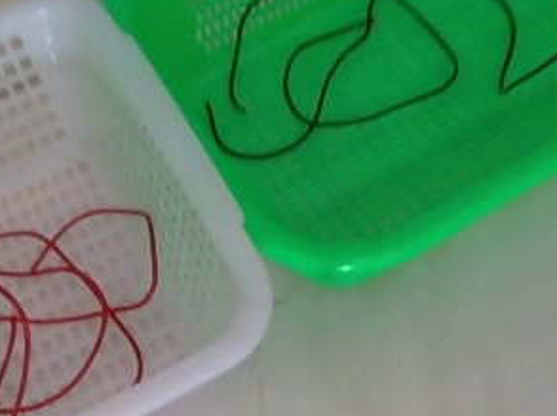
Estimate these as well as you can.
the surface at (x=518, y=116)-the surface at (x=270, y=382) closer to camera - the surface at (x=270, y=382)
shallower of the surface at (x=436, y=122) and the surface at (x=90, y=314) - the surface at (x=90, y=314)
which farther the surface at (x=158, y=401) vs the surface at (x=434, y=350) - the surface at (x=434, y=350)
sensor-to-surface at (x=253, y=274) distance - 33.2 centimeters
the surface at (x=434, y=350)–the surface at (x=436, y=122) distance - 15.7 centimeters
